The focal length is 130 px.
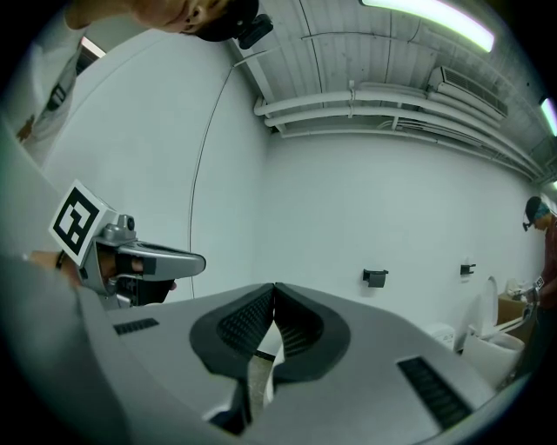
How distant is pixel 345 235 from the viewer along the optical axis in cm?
103.9

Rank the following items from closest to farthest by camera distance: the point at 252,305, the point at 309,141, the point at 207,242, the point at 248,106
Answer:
the point at 252,305
the point at 207,242
the point at 248,106
the point at 309,141

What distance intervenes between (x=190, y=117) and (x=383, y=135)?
6.018 ft

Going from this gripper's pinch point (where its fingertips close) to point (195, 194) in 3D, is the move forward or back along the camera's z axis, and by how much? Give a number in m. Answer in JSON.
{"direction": "forward", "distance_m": 0.572}

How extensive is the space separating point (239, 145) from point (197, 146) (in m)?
0.44

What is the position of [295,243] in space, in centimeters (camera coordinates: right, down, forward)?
(15.5, 22.1, 117.1)

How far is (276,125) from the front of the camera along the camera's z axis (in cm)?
130.7

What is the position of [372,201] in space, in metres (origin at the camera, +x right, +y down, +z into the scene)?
(0.839, -0.164, 1.023)

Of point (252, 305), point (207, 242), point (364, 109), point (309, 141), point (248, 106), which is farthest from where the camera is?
point (309, 141)

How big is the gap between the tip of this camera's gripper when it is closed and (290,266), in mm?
1102

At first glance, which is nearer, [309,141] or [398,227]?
[398,227]

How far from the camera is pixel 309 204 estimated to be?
3.978 feet

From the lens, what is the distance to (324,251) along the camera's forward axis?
1071 millimetres

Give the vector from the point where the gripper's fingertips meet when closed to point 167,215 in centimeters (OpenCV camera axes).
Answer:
(-53.6, -7.0, 42.4)

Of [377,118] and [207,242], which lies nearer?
[207,242]

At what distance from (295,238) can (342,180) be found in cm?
71.8

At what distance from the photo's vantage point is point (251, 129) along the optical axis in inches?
45.62

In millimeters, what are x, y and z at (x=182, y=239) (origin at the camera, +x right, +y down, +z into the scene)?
(-516, 108, 609)

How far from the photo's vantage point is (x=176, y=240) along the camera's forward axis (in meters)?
0.57

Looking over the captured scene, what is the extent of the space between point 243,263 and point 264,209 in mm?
578

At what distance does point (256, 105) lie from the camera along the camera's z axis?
3.620ft

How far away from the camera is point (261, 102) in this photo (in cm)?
111.7

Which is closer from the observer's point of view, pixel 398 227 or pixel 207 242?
pixel 207 242

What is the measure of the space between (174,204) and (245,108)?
44.70 inches

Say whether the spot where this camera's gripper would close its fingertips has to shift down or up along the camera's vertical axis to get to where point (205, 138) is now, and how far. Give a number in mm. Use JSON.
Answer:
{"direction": "up", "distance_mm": 571}

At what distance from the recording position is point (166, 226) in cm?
52.6

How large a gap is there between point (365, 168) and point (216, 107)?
139.6cm
